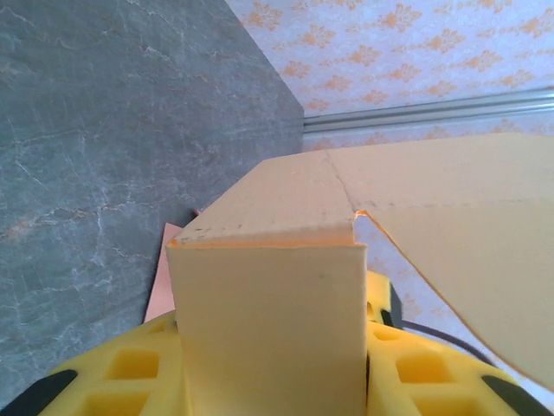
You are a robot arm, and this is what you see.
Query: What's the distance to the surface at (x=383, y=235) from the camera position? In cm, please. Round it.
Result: approx. 71 cm
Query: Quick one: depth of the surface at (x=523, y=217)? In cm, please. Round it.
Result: approx. 7 cm
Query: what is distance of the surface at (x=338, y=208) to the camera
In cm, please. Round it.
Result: approx. 7 cm
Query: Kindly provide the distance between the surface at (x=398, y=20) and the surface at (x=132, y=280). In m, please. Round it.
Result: approx. 0.50 m
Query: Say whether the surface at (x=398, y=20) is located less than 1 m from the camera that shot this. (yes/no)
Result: yes
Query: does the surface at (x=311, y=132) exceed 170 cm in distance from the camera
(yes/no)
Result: no
